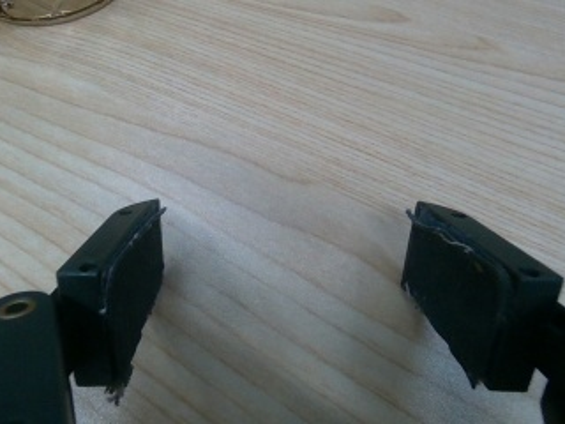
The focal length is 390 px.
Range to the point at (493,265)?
It's roughly 0.068m from the lens.
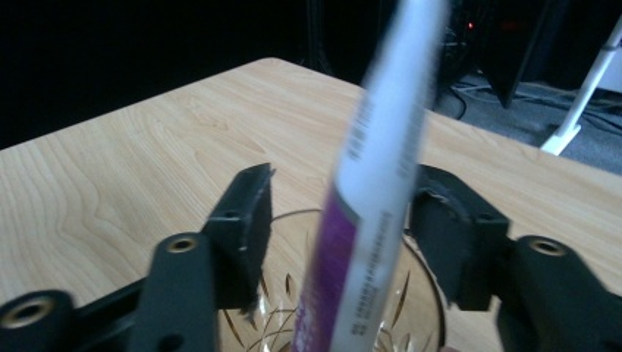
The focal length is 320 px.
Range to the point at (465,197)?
It's roughly 0.079m from the lens.
